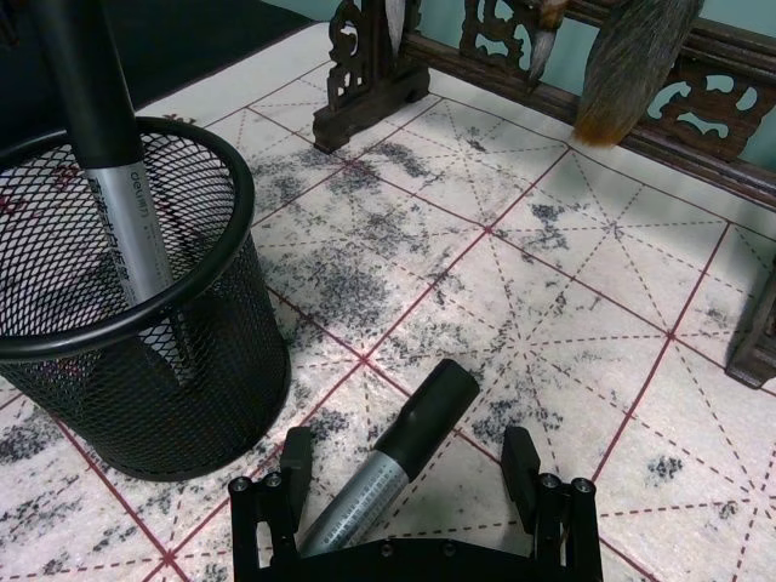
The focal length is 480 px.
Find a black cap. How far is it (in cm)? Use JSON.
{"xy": [432, 411], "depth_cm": 17.5}
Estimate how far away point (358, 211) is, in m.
0.261
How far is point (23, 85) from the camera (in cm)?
33.8
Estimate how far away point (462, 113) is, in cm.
32.2
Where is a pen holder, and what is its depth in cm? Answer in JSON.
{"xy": [79, 352], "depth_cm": 10.2}
